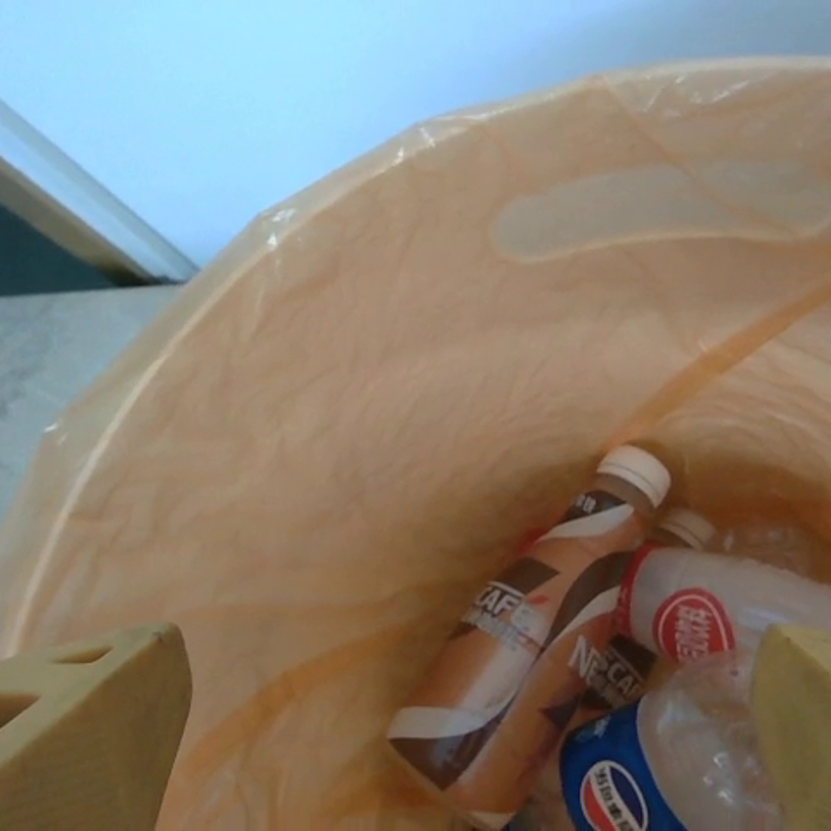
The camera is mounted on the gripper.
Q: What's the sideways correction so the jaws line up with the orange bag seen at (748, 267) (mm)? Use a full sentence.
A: In the left-right direction, the orange bag seen at (748, 267) is displaced from the claw by 79 mm right.
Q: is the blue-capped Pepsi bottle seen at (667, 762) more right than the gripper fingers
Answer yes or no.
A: Yes
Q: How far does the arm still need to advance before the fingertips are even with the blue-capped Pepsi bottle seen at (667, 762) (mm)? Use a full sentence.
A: In the pointing direction, the distance still to close between the jaws and the blue-capped Pepsi bottle seen at (667, 762) is 85 mm.
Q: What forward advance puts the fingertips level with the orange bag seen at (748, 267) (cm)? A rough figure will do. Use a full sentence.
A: The along-axis distance from the fingertips to the orange bag seen at (748, 267) works out to 12 cm.
